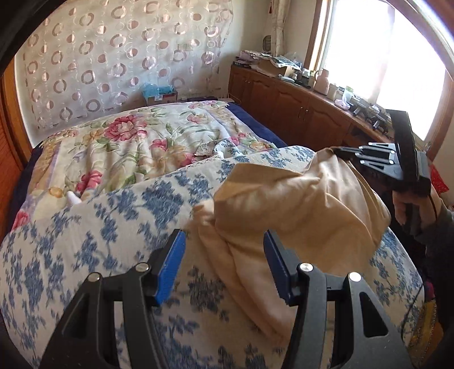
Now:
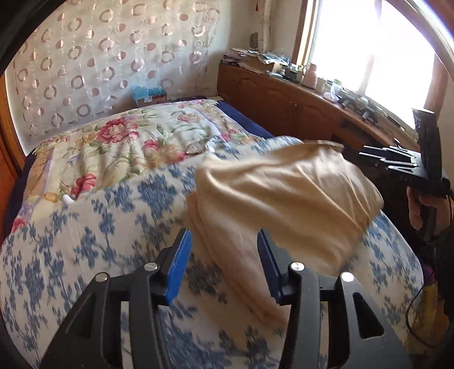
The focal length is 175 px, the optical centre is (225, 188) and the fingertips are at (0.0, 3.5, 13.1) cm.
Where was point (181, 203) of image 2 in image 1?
[187, 213]
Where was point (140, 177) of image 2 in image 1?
[145, 182]
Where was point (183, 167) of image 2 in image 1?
[190, 174]
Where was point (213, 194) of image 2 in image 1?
[221, 205]
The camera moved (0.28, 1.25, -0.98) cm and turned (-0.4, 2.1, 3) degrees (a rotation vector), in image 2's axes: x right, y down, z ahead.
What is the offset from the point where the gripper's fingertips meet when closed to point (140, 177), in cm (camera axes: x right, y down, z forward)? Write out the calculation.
In image 1: (145, 182)
Lens distortion: small
Without the rotation = (145, 182) rotated by (0.4, -2.1, -3) degrees = (137, 185)
Shift in y = 185 - 177 = 8 px, too small to triangulate
Depth ≈ 23.1 cm
Right of the camera ≈ -12.3 cm
Down from the camera ≈ -1.7 cm
From the fingertips = (right, down, depth) - fingertips = (-12.3, -1.7, 23.1) - (0.0, 3.5, 13.1) = (-12.3, -5.2, 10.0) cm
Would closing now pinch that exact spot? no
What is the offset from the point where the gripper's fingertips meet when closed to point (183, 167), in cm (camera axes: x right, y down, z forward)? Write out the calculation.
In image 1: (190, 174)
Lens distortion: small
Without the rotation = (190, 174) rotated by (0.4, -2.1, -3) degrees = (183, 175)
Shift in y = 175 - 167 = 8 px, too small to triangulate
Depth ≈ 25.6 cm
Right of the camera ≈ -6.3 cm
Down from the camera ≈ -3.2 cm
From the fingertips = (right, down, depth) - fingertips = (-6.3, -3.2, 25.6) - (0.0, 3.5, 13.1) = (-6.3, -6.7, 12.5) cm
Would closing now pinch that exact spot? no
